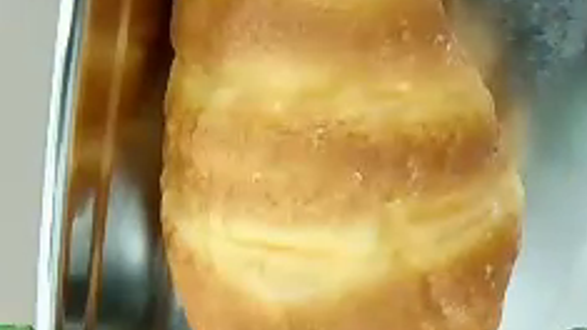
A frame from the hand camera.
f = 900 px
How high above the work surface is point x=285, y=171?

46 mm

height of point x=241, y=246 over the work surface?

49 mm

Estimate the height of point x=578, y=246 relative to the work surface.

0 mm

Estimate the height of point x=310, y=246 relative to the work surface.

49 mm

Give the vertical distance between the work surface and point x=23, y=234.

0 mm

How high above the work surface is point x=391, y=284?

46 mm

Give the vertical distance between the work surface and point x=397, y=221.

44 mm

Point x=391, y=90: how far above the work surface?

37 mm

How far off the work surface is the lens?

173 mm

